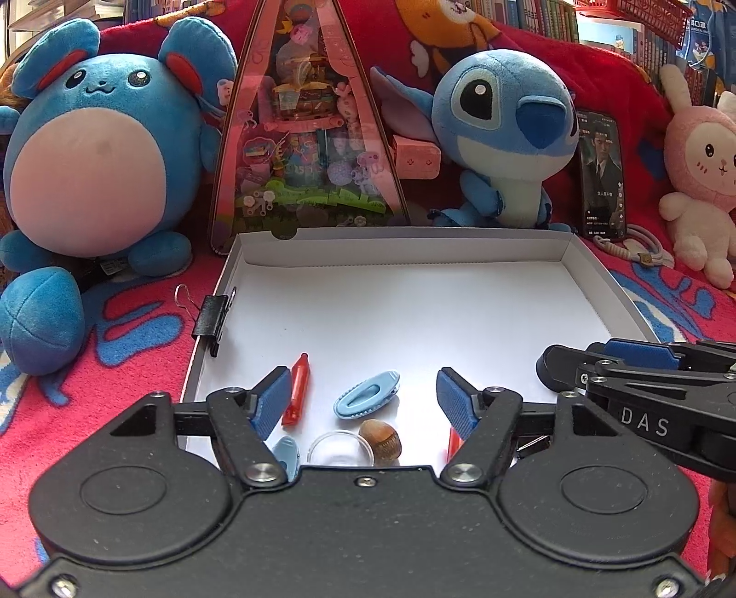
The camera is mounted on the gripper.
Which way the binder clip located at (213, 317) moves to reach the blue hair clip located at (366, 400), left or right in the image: right.
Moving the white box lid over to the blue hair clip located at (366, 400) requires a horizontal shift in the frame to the left.
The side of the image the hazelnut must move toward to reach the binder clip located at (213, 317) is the left.
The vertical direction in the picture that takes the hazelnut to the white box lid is up.
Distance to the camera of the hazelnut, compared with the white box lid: closer.
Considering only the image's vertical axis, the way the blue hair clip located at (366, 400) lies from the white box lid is down.
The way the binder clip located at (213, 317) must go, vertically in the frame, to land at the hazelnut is down.
